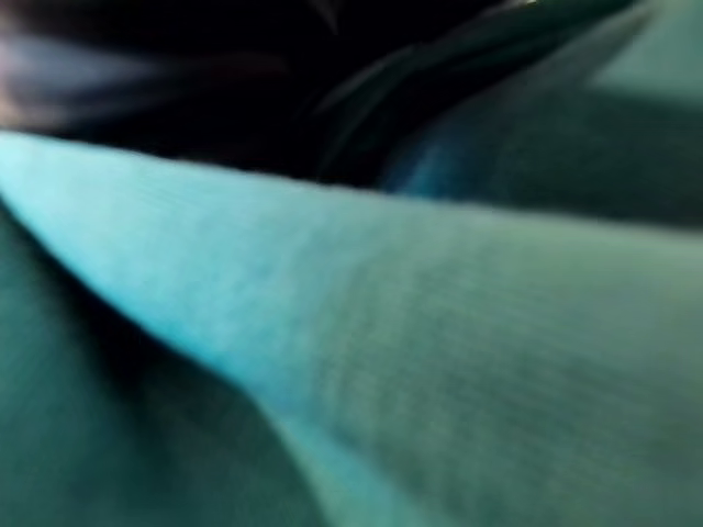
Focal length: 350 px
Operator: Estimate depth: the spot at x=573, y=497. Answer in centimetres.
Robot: 3
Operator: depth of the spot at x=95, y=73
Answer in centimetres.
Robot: 9
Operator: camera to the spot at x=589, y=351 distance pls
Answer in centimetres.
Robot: 3
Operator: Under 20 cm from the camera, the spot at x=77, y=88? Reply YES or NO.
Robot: YES
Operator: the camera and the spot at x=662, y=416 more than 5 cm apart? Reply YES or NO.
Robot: NO
